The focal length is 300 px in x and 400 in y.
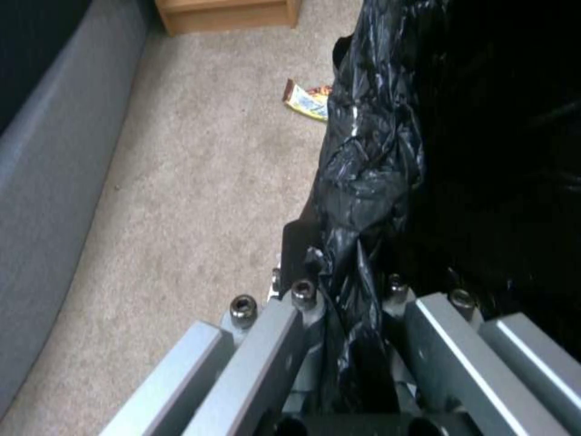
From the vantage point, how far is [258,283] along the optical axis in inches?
20.00

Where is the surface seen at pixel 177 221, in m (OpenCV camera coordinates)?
(-0.225, 0.000, 0.588)

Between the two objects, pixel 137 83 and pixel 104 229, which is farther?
pixel 137 83

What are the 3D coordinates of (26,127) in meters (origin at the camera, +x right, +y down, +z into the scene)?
(-0.430, -0.116, 0.479)

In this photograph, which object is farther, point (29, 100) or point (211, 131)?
point (211, 131)

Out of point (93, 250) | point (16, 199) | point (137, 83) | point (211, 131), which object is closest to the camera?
point (16, 199)

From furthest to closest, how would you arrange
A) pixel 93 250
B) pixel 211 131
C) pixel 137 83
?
pixel 137 83, pixel 211 131, pixel 93 250

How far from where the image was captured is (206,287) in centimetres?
51.8

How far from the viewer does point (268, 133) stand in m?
0.650

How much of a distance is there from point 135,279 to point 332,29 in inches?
25.46

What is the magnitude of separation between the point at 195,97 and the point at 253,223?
0.348 m

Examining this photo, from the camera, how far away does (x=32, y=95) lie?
1.649 feet

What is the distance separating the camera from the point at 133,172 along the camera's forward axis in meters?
0.669

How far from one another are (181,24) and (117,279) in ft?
1.996

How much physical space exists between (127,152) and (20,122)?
8.99 inches

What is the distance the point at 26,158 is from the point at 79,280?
0.618 feet

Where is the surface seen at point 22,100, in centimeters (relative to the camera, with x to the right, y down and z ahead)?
(-44.7, -15.2, 49.0)

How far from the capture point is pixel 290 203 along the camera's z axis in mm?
563

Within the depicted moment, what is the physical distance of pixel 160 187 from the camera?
0.634 metres

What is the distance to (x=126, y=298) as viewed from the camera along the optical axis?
53.3 centimetres

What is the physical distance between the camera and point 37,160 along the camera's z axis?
490mm

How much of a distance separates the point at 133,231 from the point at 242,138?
26.6cm
